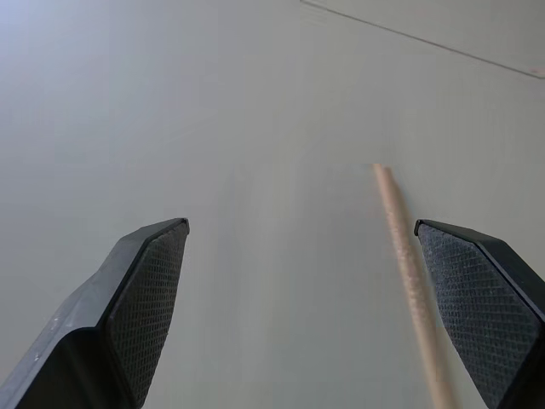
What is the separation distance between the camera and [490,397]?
2.65 inches

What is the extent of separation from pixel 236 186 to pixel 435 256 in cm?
10.5

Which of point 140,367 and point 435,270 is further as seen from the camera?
point 435,270

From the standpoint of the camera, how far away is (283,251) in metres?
0.159

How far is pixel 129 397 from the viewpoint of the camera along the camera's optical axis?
0.064m

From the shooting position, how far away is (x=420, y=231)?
102 mm

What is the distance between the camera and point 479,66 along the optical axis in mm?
239

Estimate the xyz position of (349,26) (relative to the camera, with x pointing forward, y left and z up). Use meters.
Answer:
(0.241, -0.055, 0.128)

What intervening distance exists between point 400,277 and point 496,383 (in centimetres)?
9.9

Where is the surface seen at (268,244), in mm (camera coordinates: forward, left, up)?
(159, 2, -19)

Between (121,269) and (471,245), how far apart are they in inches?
2.93

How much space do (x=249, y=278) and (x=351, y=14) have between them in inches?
8.27

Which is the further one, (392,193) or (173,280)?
(392,193)

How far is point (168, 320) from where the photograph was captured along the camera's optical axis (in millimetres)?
84

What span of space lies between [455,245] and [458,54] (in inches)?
8.64

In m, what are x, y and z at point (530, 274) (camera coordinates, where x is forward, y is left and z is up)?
(0.065, -0.050, -0.014)

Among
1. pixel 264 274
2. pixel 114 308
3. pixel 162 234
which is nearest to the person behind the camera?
pixel 114 308

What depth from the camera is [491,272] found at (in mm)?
68

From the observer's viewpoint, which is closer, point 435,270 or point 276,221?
point 435,270

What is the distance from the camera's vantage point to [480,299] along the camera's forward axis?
71 millimetres

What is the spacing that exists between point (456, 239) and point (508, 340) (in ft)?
0.082

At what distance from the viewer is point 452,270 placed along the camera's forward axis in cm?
8.3

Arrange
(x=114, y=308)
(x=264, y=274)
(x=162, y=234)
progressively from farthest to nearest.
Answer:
(x=264, y=274) > (x=162, y=234) > (x=114, y=308)
